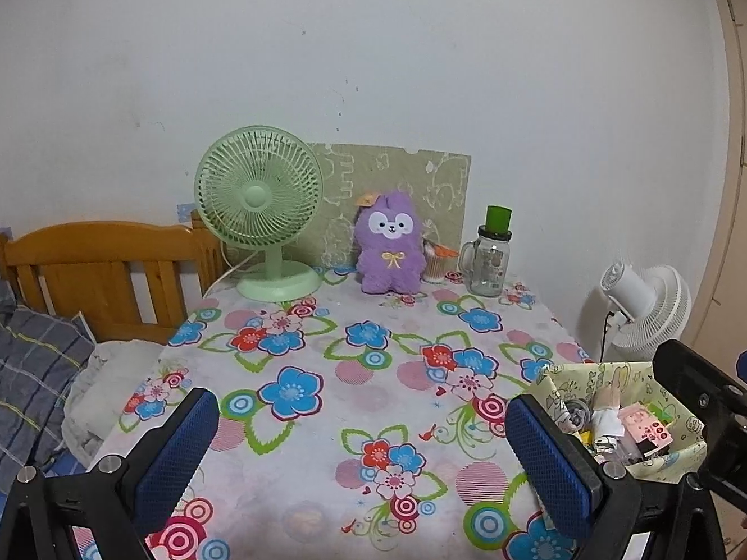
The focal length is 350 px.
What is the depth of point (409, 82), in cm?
63.9
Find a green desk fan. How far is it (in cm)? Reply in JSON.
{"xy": [258, 183], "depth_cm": 50.4}
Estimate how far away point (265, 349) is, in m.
0.50
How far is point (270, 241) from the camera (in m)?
0.57
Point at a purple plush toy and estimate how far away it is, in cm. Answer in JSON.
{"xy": [388, 228], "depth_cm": 68.4}
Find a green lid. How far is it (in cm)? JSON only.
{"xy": [497, 215], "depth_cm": 64.0}
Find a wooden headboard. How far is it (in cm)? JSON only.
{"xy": [82, 261], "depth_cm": 73.6}
